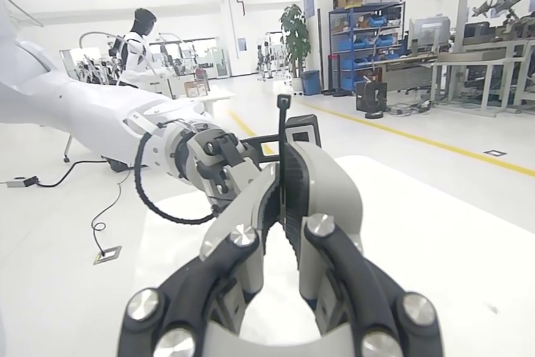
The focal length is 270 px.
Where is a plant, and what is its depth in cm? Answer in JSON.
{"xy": [294, 25], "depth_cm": 528.3}
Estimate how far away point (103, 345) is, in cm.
108.1
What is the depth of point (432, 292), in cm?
34.1
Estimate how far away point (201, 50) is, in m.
6.343
